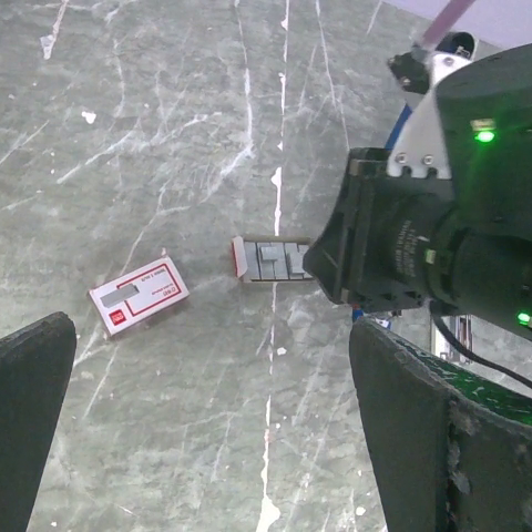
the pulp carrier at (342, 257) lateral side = Not in view.
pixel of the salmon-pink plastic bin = Not in view.
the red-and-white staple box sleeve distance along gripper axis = 13.3 cm.
